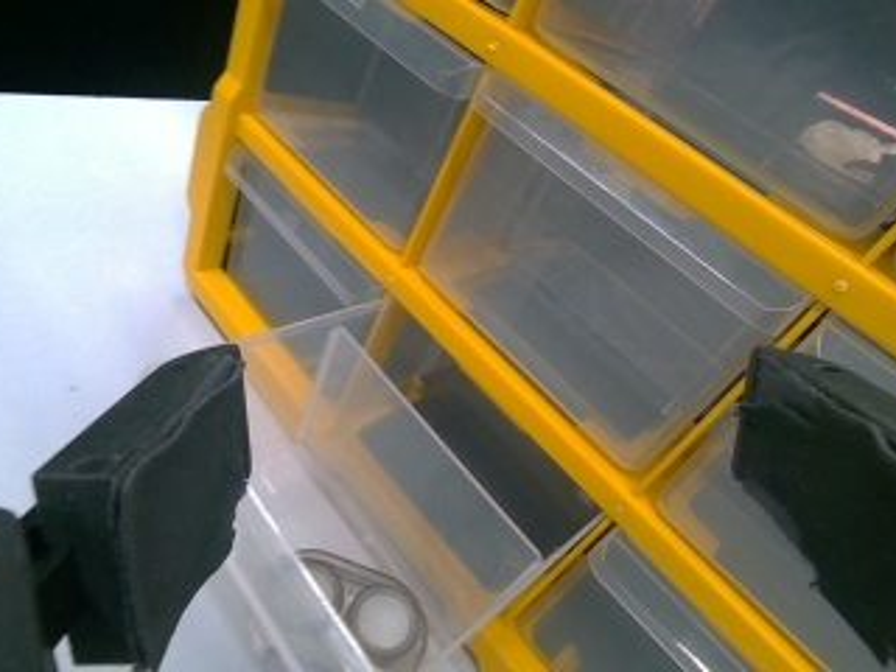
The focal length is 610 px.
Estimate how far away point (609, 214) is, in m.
0.175
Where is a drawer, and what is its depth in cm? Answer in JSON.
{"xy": [625, 303], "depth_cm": 18.9}
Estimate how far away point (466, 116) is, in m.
0.207
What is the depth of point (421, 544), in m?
0.236
